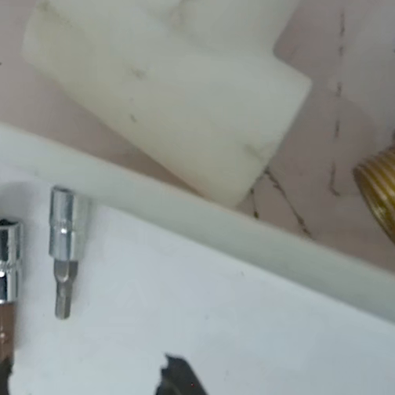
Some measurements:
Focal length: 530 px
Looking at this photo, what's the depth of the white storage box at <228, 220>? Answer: approximately 3 inches
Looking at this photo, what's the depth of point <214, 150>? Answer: approximately 4 inches
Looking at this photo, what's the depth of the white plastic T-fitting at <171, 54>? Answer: approximately 4 inches
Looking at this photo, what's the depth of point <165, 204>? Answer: approximately 3 inches
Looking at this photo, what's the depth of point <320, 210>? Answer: approximately 6 inches
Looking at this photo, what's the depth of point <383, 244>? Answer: approximately 6 inches
